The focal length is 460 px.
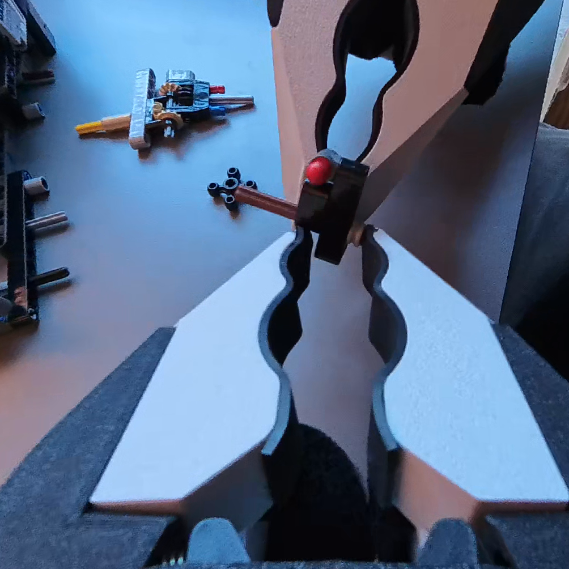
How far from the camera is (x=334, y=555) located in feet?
0.486

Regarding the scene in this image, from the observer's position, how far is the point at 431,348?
8.7 centimetres

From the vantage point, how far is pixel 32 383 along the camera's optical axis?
0.197 m

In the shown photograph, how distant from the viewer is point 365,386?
0.173 metres

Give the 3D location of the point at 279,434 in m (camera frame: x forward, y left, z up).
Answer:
(0.073, 0.000, -0.024)

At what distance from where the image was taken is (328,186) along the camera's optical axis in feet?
0.426

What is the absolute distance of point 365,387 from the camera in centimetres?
17.3

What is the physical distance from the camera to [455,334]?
0.295ft

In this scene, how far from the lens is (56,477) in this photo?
0.071 meters

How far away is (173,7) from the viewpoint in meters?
0.310
